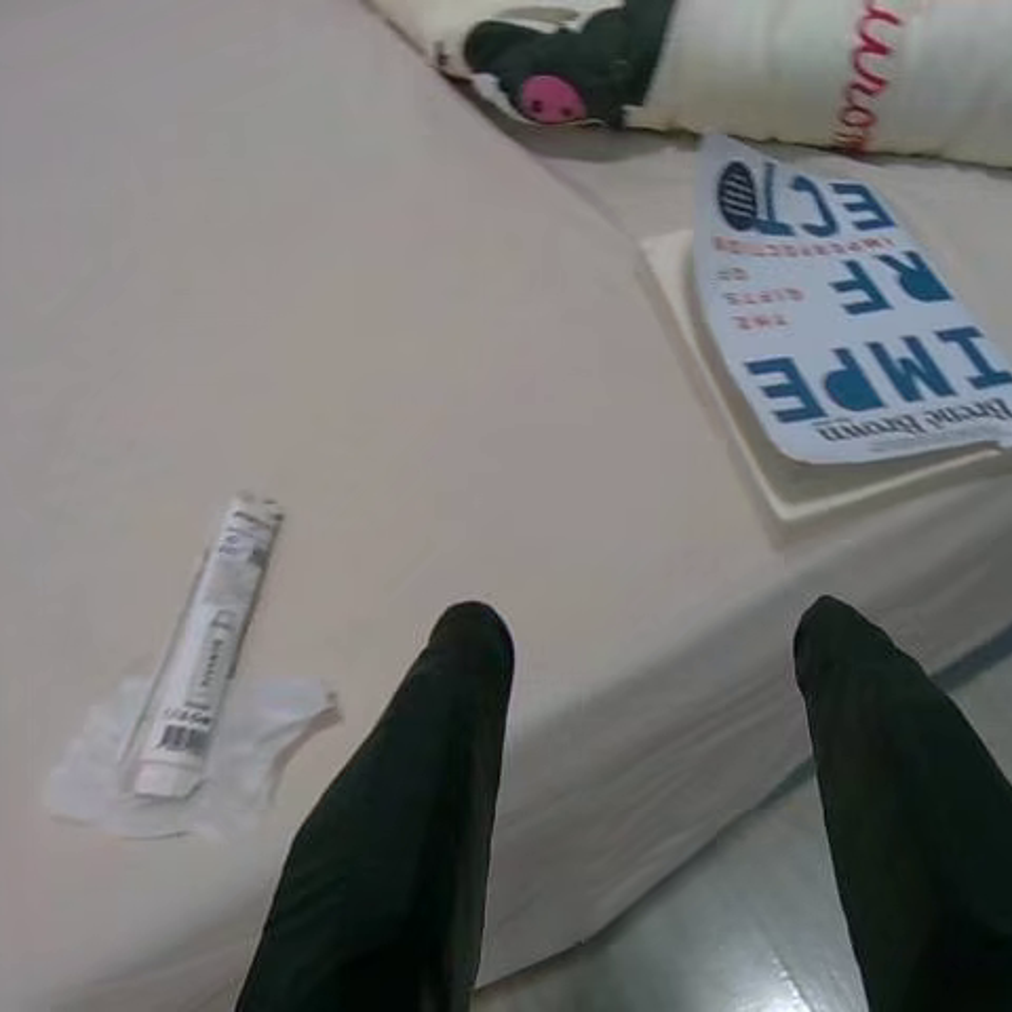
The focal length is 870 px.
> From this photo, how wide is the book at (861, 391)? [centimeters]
18.1 cm
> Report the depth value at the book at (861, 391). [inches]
15.8 in
